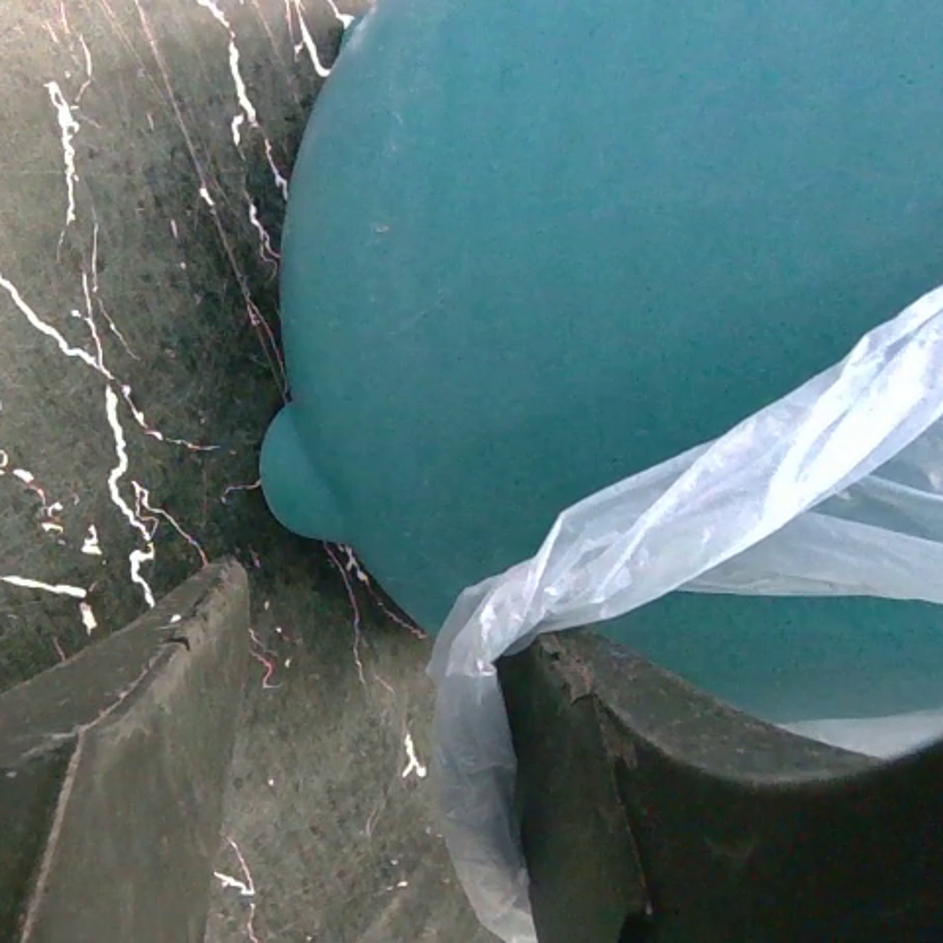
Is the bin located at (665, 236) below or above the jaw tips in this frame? Above.
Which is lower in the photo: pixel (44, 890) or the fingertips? Pixel (44, 890).
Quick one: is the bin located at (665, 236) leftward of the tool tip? Nope.
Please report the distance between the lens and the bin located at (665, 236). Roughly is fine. Roughly 113 mm.
